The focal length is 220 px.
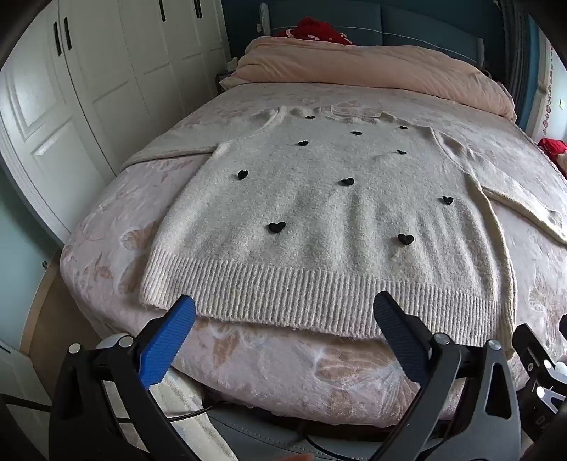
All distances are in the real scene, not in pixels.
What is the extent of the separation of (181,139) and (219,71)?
5.211 ft

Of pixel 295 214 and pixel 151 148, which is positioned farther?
pixel 151 148

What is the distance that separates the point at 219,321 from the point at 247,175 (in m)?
0.229

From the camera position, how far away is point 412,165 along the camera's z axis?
0.322 meters

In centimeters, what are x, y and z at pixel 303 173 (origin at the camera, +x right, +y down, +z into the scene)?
(3.4, -8.9, 32.5)

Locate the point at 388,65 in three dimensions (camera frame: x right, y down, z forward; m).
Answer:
(0.483, -0.748, 0.672)

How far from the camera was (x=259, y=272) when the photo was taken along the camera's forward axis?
0.217 metres

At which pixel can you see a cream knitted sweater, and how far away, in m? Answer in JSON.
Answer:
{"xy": [319, 212], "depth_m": 0.267}

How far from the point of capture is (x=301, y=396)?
5.49 inches

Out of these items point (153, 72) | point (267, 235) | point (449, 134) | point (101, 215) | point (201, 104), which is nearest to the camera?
point (267, 235)

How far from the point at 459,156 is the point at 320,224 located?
0.395 m

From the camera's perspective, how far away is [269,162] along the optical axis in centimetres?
35.5

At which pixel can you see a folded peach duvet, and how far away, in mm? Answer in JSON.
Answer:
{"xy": [372, 67], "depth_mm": 689}

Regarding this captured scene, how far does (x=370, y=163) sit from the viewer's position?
1.089 ft

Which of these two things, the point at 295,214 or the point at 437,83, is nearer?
the point at 295,214

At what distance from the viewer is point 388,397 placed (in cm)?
12.8

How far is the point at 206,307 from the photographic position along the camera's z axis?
0.637ft

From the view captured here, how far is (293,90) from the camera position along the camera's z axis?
68.4 centimetres

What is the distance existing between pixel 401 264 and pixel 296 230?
12.5 centimetres
